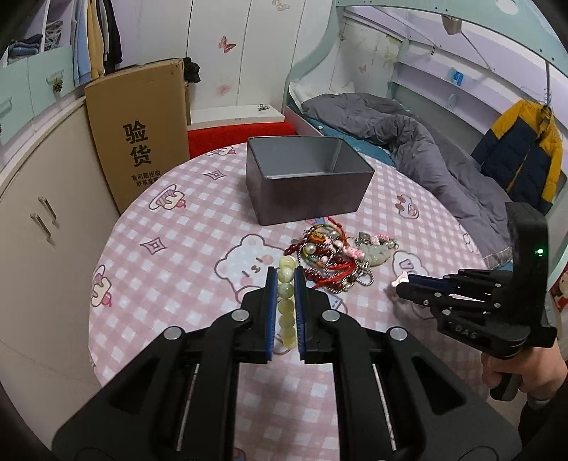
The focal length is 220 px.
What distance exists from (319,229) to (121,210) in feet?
3.691

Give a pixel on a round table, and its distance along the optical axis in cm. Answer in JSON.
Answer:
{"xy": [153, 227], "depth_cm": 22.6}

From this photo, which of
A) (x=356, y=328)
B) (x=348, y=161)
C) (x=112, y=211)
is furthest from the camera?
(x=112, y=211)

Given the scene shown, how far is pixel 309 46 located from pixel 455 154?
1.295 metres

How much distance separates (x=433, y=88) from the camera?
4.358 feet

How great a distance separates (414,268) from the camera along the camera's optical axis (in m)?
0.238

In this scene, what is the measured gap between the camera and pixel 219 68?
121.0 centimetres

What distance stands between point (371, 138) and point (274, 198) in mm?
1169

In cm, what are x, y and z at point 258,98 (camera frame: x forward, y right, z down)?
(149.0, -20.5, -92.6)

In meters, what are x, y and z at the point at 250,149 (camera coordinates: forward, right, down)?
(0.250, -0.042, -0.083)

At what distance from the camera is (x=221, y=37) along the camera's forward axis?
3.409 ft

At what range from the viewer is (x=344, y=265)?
8.59 inches

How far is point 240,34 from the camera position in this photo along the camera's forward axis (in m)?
1.068

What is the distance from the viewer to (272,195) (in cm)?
22.4

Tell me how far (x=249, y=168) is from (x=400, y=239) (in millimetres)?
222

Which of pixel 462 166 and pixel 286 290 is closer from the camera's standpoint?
pixel 286 290

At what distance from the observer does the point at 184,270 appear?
0.649 ft

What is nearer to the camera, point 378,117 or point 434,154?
point 434,154

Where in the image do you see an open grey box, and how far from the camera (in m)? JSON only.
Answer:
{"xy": [305, 177], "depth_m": 0.222}

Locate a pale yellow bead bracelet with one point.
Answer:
(286,284)

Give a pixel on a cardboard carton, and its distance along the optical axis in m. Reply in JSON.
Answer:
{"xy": [138, 138], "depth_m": 0.738}
